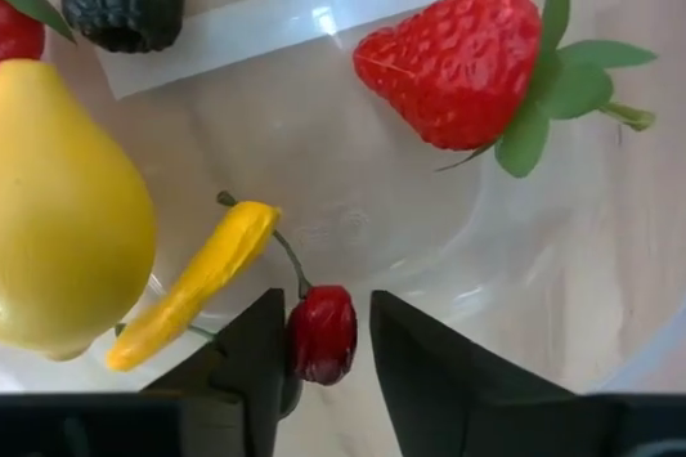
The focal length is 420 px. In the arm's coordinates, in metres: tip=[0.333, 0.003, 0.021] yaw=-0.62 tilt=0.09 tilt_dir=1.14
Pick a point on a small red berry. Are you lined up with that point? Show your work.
Small red berry: pixel (322, 326)
Going straight down, the gripper lands at: (329, 307)
Offset right in the image ≈ -0.002 m
Offset up in the image ≈ 0.001 m
Image right, in the arm's axes = (cos(yaw), sin(yaw)) = (cos(-0.62), sin(-0.62)) = (0.814, -0.581)
Image up, in the arm's axes = (-sin(yaw), cos(yaw)) = (0.581, 0.814)
Move = offset right * image right + offset up * image up = -0.002 * (0.814, -0.581) + 0.001 * (0.581, 0.814) = (-0.001, 0.002) m
Goal = tip + move = (0.333, 0.003) + (-0.001, 0.002) = (0.332, 0.005) m
Length of the move = sqrt((-0.001)^2 + 0.002^2) = 0.002 m
Lined up (within 0.02 m)? 0.002 < 0.02, so yes
